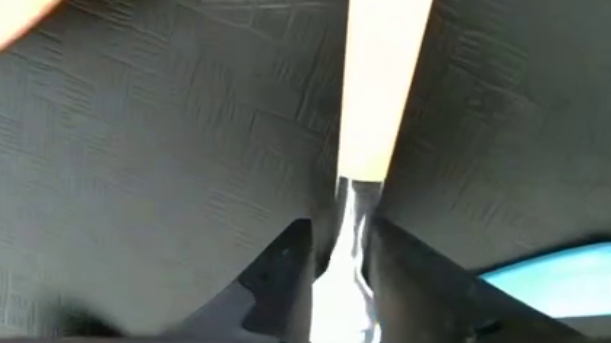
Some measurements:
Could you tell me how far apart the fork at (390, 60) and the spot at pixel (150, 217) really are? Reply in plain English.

Roughly 7.2 cm in a straight line.

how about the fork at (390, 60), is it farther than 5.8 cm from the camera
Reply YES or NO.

YES

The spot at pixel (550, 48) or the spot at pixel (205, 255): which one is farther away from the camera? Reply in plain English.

The spot at pixel (205, 255) is further away.

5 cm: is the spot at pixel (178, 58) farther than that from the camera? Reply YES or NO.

YES

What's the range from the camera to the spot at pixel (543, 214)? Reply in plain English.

Roughly 10.8 cm from the viewpoint.

